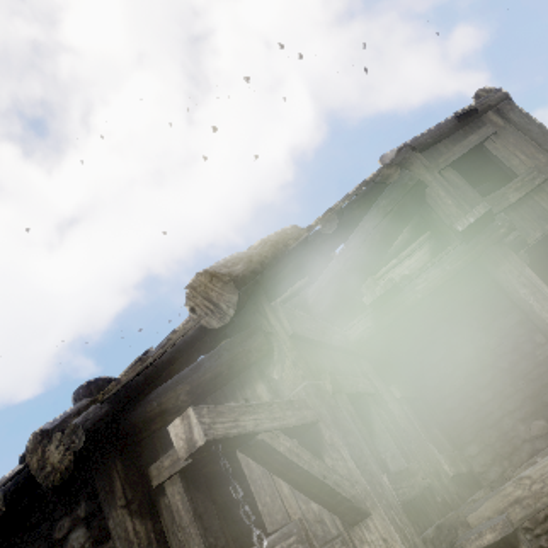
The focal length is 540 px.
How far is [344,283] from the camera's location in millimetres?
7933

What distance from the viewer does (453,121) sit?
10162mm

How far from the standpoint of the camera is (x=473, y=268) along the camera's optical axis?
26.6ft

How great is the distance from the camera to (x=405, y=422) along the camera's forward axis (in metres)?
7.24

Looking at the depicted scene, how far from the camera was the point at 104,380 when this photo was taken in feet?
21.3

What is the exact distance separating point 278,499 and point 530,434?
201 inches

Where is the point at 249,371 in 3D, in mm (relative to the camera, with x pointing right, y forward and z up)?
(-237, 5697, -989)

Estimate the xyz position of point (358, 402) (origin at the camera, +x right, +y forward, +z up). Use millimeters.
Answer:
(1044, 6699, -1539)

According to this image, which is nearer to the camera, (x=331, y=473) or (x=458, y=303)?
(x=331, y=473)

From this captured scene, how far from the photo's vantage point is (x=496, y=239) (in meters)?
7.13

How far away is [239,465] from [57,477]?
14.5ft

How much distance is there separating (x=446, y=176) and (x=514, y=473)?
517cm

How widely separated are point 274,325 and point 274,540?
196cm

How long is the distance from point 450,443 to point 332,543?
14.1ft

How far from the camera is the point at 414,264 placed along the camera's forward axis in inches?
571

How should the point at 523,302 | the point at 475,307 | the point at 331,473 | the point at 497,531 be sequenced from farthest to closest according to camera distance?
1. the point at 475,307
2. the point at 523,302
3. the point at 497,531
4. the point at 331,473

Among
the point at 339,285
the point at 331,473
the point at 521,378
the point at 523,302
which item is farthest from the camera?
the point at 521,378

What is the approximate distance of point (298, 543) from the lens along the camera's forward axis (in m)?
4.91

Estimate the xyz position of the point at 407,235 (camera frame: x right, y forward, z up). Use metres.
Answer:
(3.14, 12.52, 0.93)

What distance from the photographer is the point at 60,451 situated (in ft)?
17.9

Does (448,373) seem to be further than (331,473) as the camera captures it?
Yes

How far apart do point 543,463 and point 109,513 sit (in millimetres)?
4792

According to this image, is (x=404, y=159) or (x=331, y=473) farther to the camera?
(x=404, y=159)
